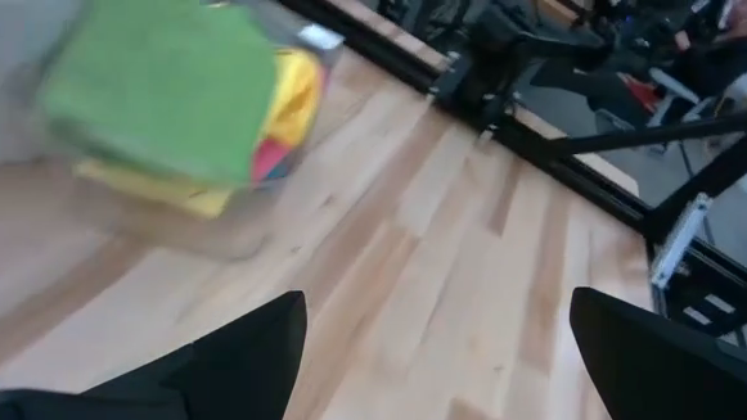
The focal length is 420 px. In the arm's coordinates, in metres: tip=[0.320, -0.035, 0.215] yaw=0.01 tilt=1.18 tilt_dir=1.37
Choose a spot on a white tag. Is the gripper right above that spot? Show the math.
White tag: at (315, 34)
Going straight down, the gripper lands: below the picture
Gap right in the picture ≈ -0.056 m
Gap up in the picture ≈ 0.372 m
Picture right, in the arm's axes = (cos(yaw), sin(yaw)) = (cos(0.01), sin(0.01)) = (1.000, 0.010)
Picture up, in the arm's axes = (-sin(yaw), cos(yaw)) = (-0.010, 1.000)
Move = gap right × picture right + gap up × picture up = -0.056 × (1.000, 0.010) + 0.372 × (-0.010, 1.000) = (-0.060, 0.371) m
Target = tip + move = (0.320, -0.035) + (-0.060, 0.371) = (0.260, 0.336) m
Distance to move = √((-0.060)² + 0.371²) = 0.376 m
Lined up (within 0.02 m)? 0.376 ≥ 0.02, so no
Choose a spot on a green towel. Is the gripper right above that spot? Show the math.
Green towel: at (158, 87)
Going straight down, the gripper lands: below the picture
Gap right in the picture ≈ -0.139 m
Gap up in the picture ≈ 0.206 m
Picture right, in the arm's axes = (cos(yaw), sin(yaw)) = (cos(0.01), sin(0.01)) = (1.000, 0.010)
Picture up, in the arm's axes = (-sin(yaw), cos(yaw)) = (-0.010, 1.000)
Move = gap right × picture right + gap up × picture up = -0.139 × (1.000, 0.010) + 0.206 × (-0.010, 1.000) = (-0.141, 0.205) m
Target = tip + move = (0.320, -0.035) + (-0.141, 0.205) = (0.179, 0.170) m
Distance to move = √((-0.141)² + 0.205²) = 0.249 m
Lined up (within 0.02 m)? 0.249 ≥ 0.02, so no
